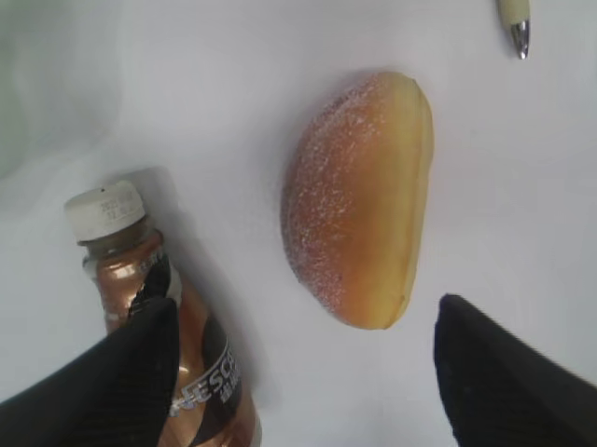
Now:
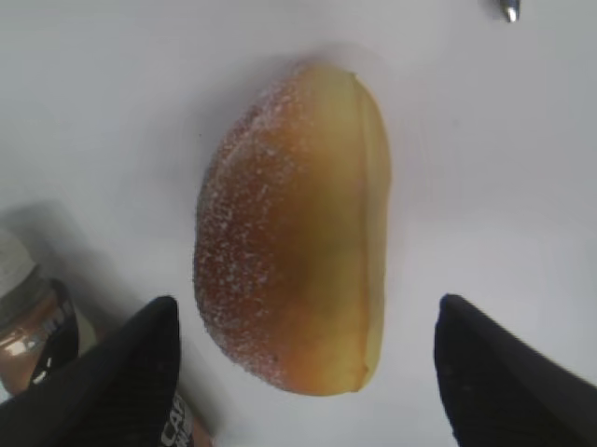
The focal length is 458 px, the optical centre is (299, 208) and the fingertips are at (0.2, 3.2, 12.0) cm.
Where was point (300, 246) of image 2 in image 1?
[373, 187]
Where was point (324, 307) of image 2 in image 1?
[382, 237]
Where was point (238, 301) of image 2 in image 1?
[322, 225]
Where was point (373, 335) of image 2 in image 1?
[411, 271]
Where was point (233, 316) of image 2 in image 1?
[316, 237]
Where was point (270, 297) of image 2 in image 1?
[345, 225]
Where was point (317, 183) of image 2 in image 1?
[389, 144]
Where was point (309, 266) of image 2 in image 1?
[376, 203]
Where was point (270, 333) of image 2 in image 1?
[340, 254]
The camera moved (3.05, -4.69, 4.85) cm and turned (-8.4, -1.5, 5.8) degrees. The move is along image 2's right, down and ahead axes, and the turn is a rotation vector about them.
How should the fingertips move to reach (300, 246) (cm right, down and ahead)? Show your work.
Match in image 1: (373, 187)
Lens distortion: small
Corrected for the turn = (373, 187) rotated by (8.4, 1.5, -5.8) degrees = (381, 110)
Shift in y = 110 - 246 = -136 px
Pixels from centre = 110 - 208 = -98 px
Depth = (focal length * move down - pixels from centre * move ahead) / shift = (458 * (-4.69) - (-98) * 4.85) / (-136) = (-2148.02 - (-475.3)) / (-136) = -1672.72 / (-136) = 12.3 cm
Right of the camera = (x - centre x) * depth / focal length = (300 - 299) * 12.3 / 458 = 0.0 cm
Down from the camera = (y - centre y) * depth / focal length = (246 - 208) * 12.3 / 458 = 1.0 cm
From the fingertips = (right, down, depth) - fingertips = (0.0, 1.0, 12.3) - (0.2, 3.2, 12.0) = (-0.2, -2.2, 0.3) cm
Between the fingers? no
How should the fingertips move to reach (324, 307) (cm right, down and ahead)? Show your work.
Match in image 1: (382, 237)
Lens distortion: small
Corrected for the turn = (382, 237) rotated by (8.4, 1.5, -5.8) degrees = (394, 161)
Shift in y = 161 - 307 = -146 px
Pixels from centre = 161 - 208 = -47 px
Depth = (focal length * move down - pixels from centre * move ahead) / shift = (458 * (-4.69) - (-47) * 4.85) / (-146) = (-2148.02 - (-227.95)) / (-146) = -1920.07 / (-146) = 13.2 cm
Right of the camera = (x - centre x) * depth / focal length = (324 - 299) * 13.2 / 458 = 0.7 cm
Down from the camera = (y - centre y) * depth / focal length = (307 - 208) * 13.2 / 458 = 2.9 cm
From the fingertips = (right, down, depth) - fingertips = (0.7, 2.9, 13.2) - (0.2, 3.2, 12.0) = (0.5, -0.3, 1.2) cm
Between the fingers? maybe
